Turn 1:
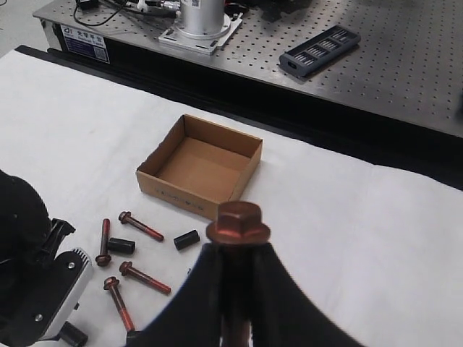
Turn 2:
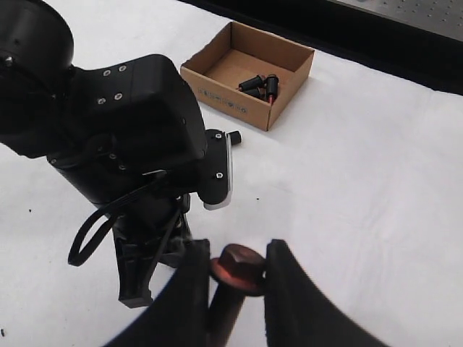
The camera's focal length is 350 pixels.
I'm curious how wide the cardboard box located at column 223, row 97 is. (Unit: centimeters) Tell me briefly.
roughly 16.4 cm
